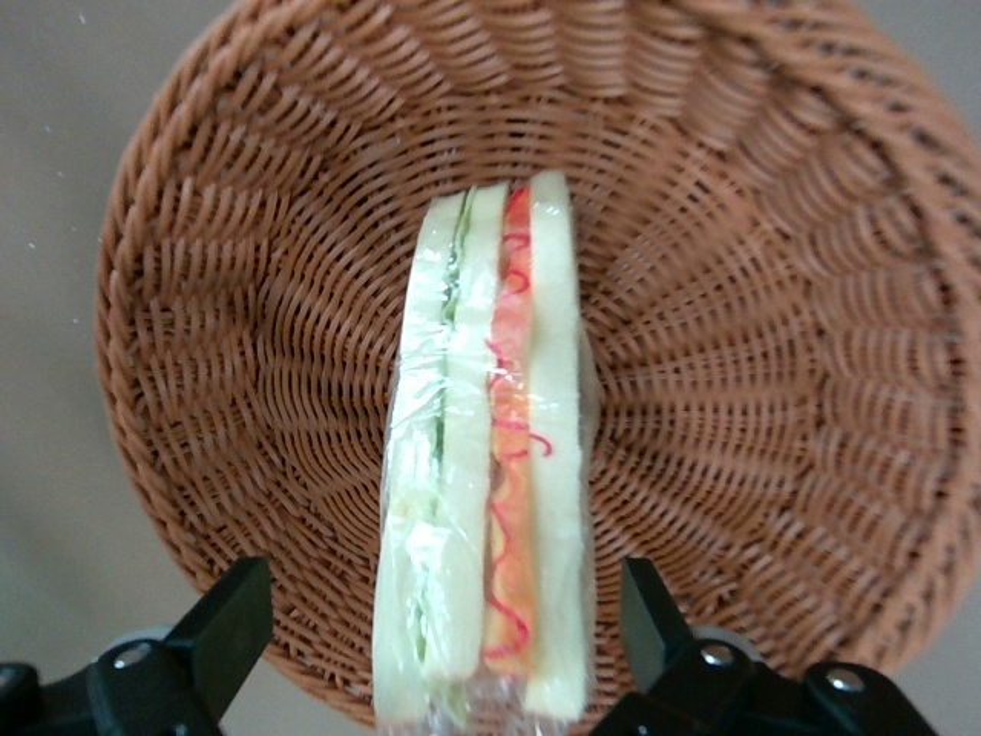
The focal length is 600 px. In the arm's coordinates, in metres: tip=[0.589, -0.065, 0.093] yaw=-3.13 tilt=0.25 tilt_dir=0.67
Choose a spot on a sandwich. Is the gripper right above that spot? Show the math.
Sandwich: pixel (488, 462)
Spot straight below the gripper: (450, 566)
Offset right in the picture ≈ 0.011 m
Offset up in the picture ≈ 0.035 m
Picture right, in the arm's axes = (cos(yaw), sin(yaw)) = (cos(-3.13), sin(-3.13)) = (-1.000, -0.012)
Picture up, in the arm's axes = (-sin(yaw), cos(yaw)) = (0.012, -1.000)
Move = offset right · picture right + offset up · picture up = 0.011 · (-1.000, -0.012) + 0.035 · (0.012, -1.000) = (-0.011, -0.035) m
Goal = tip + move = (0.589, -0.065) + (-0.011, -0.035) = (0.578, -0.100) m
Distance to move = √((-0.011)² + (-0.035)²) = 0.037 m
Lined up (within 0.02 m)? 0.037 ≥ 0.02, so no
